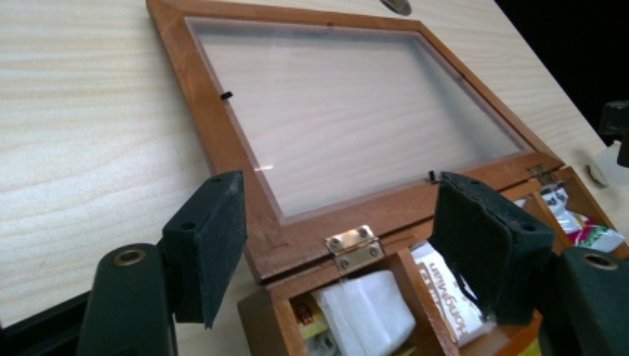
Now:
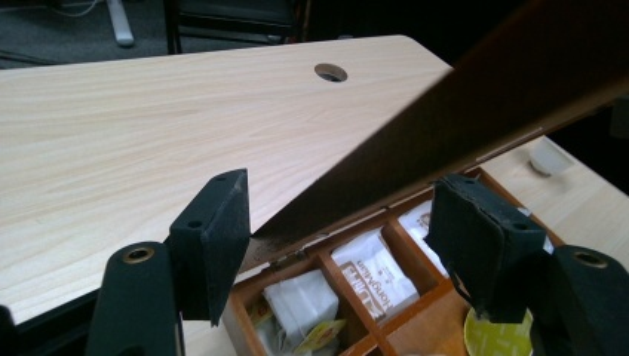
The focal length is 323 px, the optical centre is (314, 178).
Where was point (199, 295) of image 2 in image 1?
on the gripper
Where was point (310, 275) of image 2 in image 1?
[378, 278]
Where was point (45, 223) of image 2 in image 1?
out of view
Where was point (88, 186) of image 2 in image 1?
[57, 68]
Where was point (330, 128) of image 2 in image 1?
[388, 70]
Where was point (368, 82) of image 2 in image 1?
[434, 25]
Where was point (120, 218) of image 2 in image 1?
[104, 130]
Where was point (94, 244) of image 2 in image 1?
[58, 160]
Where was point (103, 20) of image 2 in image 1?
out of view
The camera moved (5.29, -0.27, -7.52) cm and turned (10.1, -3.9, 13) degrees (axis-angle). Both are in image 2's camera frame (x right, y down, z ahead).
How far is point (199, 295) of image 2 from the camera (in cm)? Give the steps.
Same point in image 1: it moves with the camera, so can't triangulate
Depth ≈ 7.2 cm
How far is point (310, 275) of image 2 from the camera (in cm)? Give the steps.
Same point in image 1: (378, 278)
Lens distortion: small
Without the rotation = (378, 278) rotated by (-10.1, 3.9, -13) degrees = (436, 325)
Disparity in x = 436 - 310 = 126 px
Pixels from centre = 436 - 314 = 122 px
Depth = (focal length * move right - pixels from centre * move ahead) / disparity = (323 * 5.29 - 122 * (-7.52)) / 126 = (1708.67 - (-917.44)) / 126 = 2626.11 / 126 = 20.8 cm
